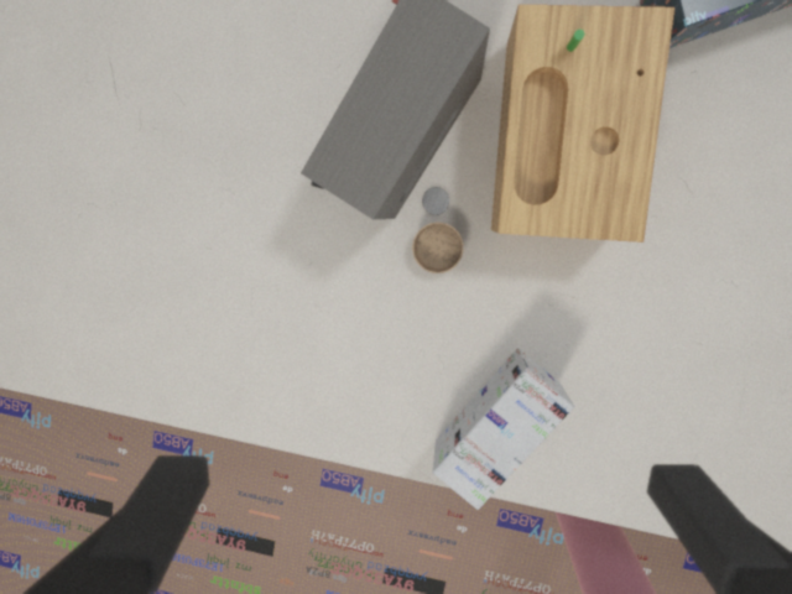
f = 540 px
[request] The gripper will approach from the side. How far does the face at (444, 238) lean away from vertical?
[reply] 90°.
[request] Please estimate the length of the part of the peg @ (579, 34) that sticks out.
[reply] 2.1 cm.
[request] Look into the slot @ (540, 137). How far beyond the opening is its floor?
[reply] 1.5 cm.
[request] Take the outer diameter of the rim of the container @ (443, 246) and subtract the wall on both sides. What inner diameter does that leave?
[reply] 3.5 cm.
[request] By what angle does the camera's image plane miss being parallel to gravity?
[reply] 79°.
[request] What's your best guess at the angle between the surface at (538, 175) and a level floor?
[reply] 0°.
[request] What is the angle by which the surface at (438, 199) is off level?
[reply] 0°.
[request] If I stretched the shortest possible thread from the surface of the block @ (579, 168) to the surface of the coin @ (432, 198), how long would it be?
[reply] 3.2 cm.
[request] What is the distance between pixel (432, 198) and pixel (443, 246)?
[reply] 3.6 cm.
